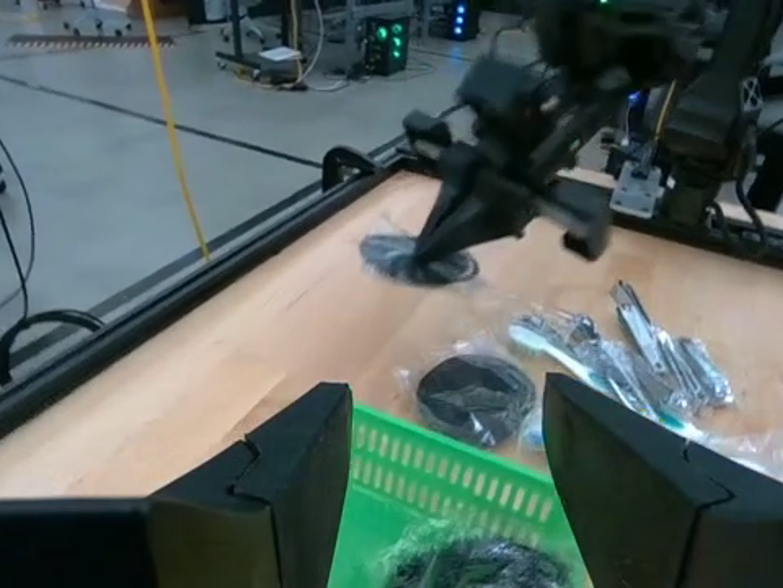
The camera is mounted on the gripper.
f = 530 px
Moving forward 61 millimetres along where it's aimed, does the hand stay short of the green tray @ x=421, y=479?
yes
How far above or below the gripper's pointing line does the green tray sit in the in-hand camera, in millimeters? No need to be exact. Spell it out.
one hundred thirty-seven millimetres down
